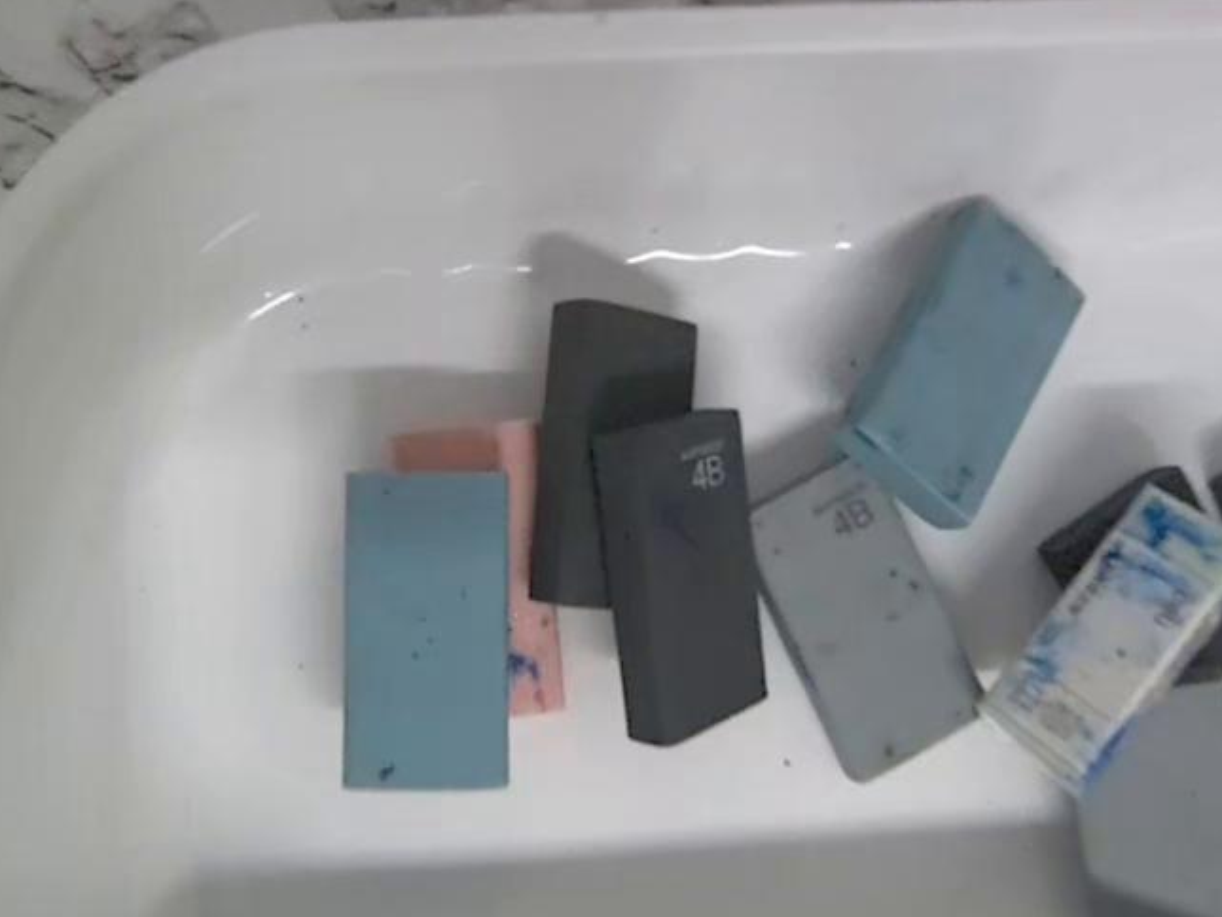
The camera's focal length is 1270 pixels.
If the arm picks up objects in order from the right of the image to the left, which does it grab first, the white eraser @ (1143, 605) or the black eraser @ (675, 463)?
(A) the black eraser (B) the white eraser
B
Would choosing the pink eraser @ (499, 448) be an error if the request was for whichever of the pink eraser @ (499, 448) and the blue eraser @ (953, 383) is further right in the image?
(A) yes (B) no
A
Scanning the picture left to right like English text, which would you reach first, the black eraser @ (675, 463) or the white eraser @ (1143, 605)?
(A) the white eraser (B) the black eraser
B
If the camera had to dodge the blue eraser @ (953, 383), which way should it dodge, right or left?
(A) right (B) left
B
